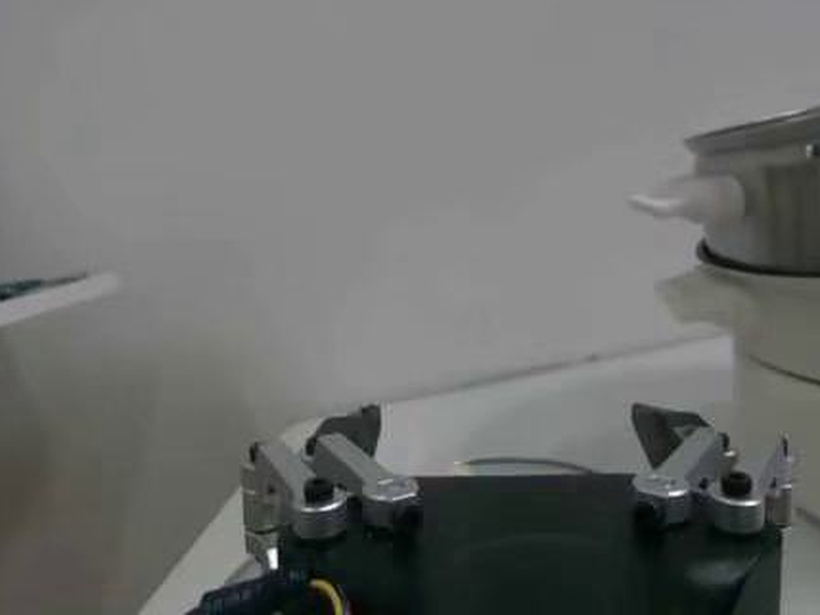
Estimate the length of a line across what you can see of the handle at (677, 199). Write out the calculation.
True size ≈ 6.4 cm
Edges: (631, 199), (744, 199)
Size in the image = 744 − 631 = 113 px
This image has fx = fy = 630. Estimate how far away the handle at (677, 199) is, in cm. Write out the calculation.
Depth = focal length × true size ÷ size in the image = 630 × 6.4 ÷ 113 = 35.7 cm
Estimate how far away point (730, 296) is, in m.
0.343
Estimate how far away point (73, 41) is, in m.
0.670
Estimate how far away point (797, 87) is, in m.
0.638
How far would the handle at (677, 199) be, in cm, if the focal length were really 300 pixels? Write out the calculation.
Depth = focal length × true size ÷ size in the image = 300 × 6.4 ÷ 113 = 17.0 cm
